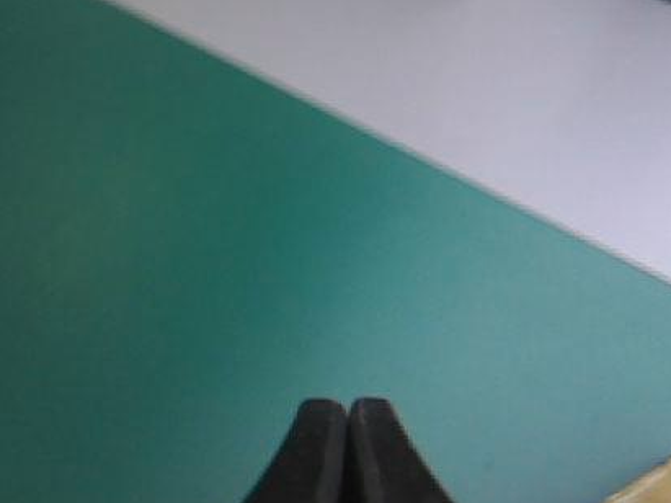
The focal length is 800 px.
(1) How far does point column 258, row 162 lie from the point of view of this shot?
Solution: I'd say 67.1cm.
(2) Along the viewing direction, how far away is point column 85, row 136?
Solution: Maybe 67.0cm.
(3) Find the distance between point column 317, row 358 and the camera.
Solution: Approximately 56.5cm.
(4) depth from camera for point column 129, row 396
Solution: 53.6cm, roughly.
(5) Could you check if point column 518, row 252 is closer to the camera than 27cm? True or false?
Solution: false
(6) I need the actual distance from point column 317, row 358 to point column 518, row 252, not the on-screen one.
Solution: It's about 18.8cm.
